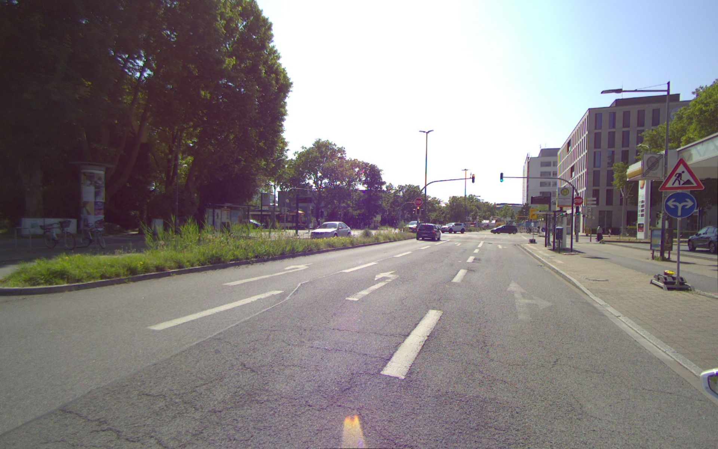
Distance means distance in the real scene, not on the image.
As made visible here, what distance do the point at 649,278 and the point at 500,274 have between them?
353cm

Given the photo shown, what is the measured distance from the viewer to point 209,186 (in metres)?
36.5

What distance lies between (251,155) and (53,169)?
14.9m

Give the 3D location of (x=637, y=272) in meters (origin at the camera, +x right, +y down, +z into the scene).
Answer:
(8.33, 1.31, 11.15)

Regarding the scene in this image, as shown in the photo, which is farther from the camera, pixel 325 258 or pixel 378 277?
pixel 325 258

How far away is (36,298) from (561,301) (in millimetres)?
9187

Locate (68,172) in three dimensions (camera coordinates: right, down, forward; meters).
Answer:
(-22.26, -4.01, 27.99)

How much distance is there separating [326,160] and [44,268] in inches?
2748

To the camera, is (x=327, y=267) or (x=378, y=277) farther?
(x=327, y=267)

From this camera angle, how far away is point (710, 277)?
9.96 metres

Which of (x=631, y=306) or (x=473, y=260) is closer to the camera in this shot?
(x=631, y=306)

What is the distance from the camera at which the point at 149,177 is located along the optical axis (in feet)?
107

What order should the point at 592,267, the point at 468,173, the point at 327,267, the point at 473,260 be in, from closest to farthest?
1. the point at 327,267
2. the point at 592,267
3. the point at 473,260
4. the point at 468,173

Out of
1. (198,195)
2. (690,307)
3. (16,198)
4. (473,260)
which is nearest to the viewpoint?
(690,307)

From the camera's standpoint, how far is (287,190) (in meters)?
79.1

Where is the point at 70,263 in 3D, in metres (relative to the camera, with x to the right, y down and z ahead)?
(-5.59, 0.66, 7.07)

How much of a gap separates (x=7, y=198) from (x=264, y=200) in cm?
1564

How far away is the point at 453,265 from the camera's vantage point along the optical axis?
506 inches

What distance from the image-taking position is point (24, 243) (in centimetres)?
1547

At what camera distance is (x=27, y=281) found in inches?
251

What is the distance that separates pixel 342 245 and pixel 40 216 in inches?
635

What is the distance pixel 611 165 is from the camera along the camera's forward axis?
69.0 metres

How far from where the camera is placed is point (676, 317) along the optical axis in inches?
234
